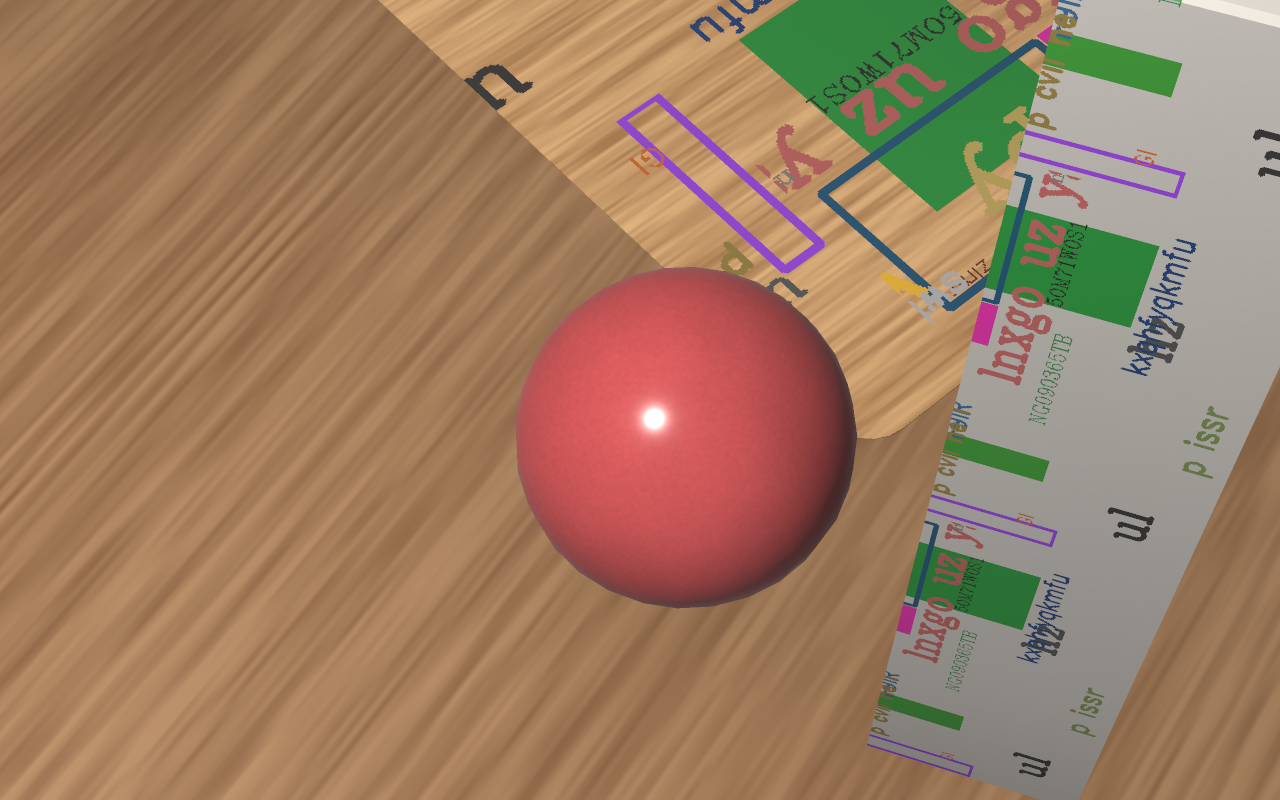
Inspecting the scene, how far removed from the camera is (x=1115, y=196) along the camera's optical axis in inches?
10.26

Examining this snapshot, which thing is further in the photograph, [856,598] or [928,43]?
[928,43]

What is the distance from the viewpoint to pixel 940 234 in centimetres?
45.2

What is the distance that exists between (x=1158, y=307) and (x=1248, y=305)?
0.035 ft

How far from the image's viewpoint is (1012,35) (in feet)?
1.573

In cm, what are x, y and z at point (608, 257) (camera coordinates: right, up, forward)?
(-0.6, 2.7, 44.8)

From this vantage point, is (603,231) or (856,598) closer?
(856,598)

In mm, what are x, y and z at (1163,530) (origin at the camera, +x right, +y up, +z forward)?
(69, -17, 312)

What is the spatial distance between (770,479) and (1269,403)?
11.6 cm

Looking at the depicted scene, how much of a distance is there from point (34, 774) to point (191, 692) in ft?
0.094

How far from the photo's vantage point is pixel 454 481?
0.420 m

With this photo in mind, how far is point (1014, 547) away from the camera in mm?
328

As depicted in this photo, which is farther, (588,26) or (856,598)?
(588,26)

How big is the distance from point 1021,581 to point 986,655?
2.5cm

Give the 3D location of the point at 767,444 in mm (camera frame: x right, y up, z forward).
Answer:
(20, -7, 368)

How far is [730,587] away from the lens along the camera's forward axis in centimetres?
38.0

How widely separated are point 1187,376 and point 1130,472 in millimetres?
24

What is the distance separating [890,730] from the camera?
0.386 meters

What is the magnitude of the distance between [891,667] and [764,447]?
4.0 centimetres

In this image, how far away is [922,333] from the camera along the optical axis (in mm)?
440

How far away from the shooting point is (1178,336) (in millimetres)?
277
